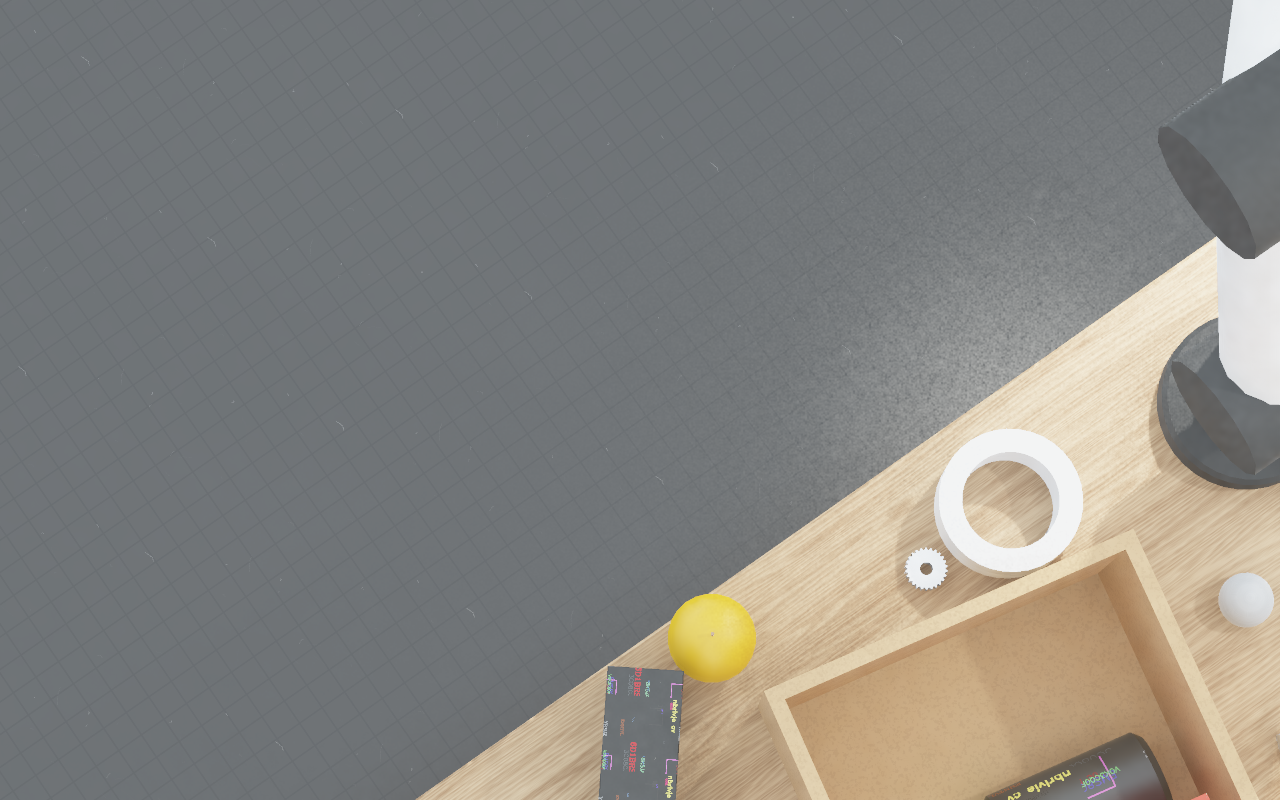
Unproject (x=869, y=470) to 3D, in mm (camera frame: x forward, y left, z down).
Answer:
(3454, -228, 70)

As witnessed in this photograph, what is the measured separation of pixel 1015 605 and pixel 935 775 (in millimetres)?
153

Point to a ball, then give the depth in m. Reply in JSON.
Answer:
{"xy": [1246, 600], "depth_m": 2.698}

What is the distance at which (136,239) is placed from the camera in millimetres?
3495

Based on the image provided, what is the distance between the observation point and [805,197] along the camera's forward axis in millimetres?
3497

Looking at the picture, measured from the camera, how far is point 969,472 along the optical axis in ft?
8.89

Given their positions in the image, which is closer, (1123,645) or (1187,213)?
(1123,645)

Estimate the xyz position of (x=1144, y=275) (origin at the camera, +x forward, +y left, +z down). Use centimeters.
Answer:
(348.3, -50.5, -12.5)

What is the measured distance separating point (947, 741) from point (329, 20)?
1.18m

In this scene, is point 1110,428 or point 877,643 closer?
point 877,643

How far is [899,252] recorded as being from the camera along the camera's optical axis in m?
3.49

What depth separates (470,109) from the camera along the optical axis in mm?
3513

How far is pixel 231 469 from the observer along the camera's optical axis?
11.345ft

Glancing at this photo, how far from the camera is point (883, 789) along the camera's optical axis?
271.7cm

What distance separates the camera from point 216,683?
3425mm

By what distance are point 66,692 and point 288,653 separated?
0.727 feet

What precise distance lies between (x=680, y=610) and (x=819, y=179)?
0.90 metres

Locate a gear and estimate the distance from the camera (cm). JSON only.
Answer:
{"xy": [929, 560], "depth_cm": 273.6}

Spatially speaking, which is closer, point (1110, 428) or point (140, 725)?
point (1110, 428)
